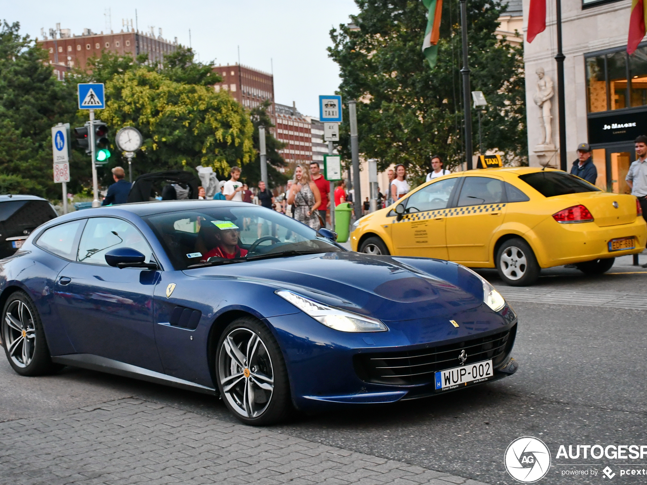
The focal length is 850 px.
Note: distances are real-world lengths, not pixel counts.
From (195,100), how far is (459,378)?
61.3 meters

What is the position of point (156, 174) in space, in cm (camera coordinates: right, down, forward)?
(-306, -125, 1548)

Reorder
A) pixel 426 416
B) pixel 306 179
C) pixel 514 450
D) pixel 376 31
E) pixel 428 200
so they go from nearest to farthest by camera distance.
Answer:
1. pixel 514 450
2. pixel 426 416
3. pixel 428 200
4. pixel 306 179
5. pixel 376 31

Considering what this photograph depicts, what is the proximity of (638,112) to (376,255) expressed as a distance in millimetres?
26921

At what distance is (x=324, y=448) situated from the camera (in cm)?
452

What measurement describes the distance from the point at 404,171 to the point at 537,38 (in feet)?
62.3

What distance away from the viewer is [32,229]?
1543cm

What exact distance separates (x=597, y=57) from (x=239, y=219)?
93.9 ft

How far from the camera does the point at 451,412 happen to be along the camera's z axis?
5.04 m

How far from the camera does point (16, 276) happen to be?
23.1 feet

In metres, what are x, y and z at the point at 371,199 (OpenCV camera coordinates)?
(1.43, -1.30, 25.49)

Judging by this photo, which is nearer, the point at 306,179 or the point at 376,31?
the point at 306,179

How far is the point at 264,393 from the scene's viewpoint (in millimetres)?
4953

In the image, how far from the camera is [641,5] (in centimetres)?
1683

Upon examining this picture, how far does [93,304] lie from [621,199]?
7.80 m

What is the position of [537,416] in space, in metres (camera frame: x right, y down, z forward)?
(1.23, 1.00, 4.89)

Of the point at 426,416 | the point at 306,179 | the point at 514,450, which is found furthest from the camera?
the point at 306,179

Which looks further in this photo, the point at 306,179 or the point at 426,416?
the point at 306,179

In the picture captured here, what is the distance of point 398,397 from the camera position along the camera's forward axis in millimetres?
4670

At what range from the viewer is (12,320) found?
7.13 meters

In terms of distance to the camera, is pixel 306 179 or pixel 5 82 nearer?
pixel 306 179

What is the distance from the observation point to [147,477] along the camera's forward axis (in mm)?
4184

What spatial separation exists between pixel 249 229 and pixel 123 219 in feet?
3.17
